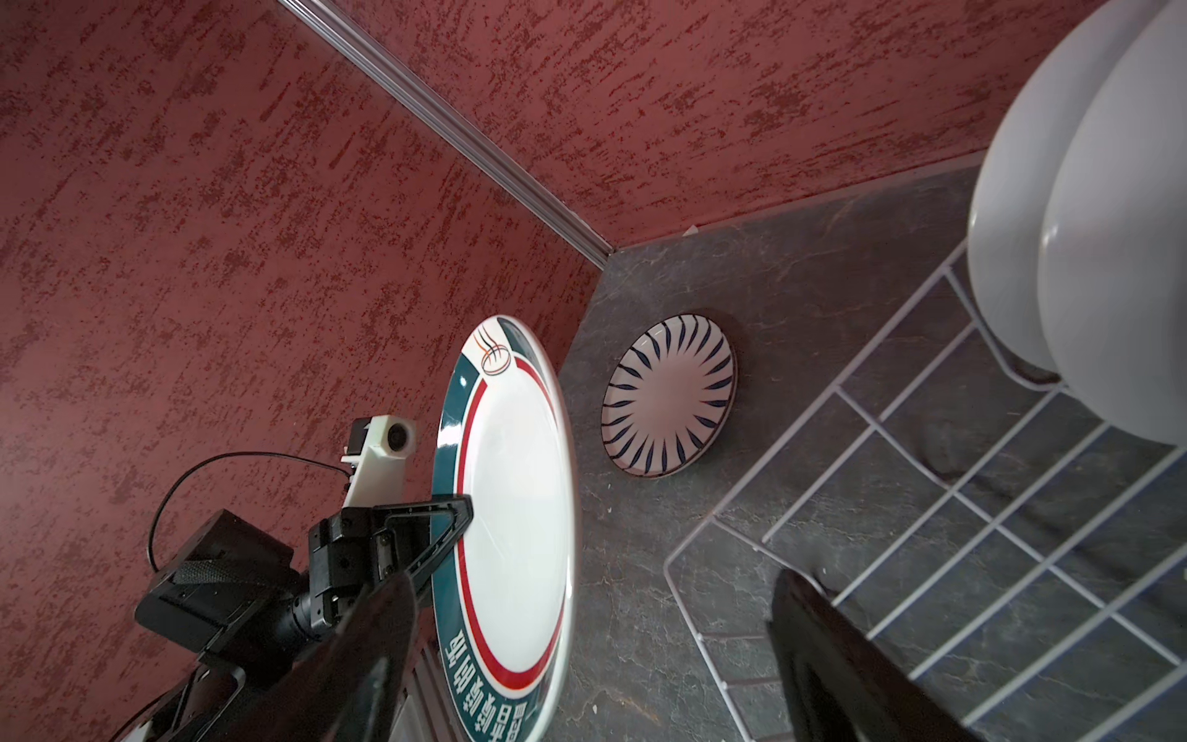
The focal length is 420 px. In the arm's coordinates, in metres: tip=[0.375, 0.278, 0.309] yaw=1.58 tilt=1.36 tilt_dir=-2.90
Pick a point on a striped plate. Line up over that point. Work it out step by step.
Striped plate: at (669, 392)
Spot straight below the gripper: (963, 718)
Error right in the picture ~ -0.136 m
Error up in the picture ~ 0.304 m
Picture right, in the arm's axes = (cos(yaw), sin(yaw)) = (cos(1.58), sin(1.58)) = (-0.009, 1.000)
Picture up, in the arm's axes = (-sin(yaw), cos(yaw)) = (-1.000, -0.009)
Move = error right * picture right + error up * picture up = -0.136 * (-0.009, 1.000) + 0.304 * (-1.000, -0.009) = (-0.303, -0.139) m
New position = tip + move = (0.375, 0.278) + (-0.303, -0.139) = (0.072, 0.139) m
Length of the move = sqrt((-0.303)**2 + (-0.139)**2) = 0.333 m
Already lined up (within 0.02 m)? 0.333 >= 0.02, so no
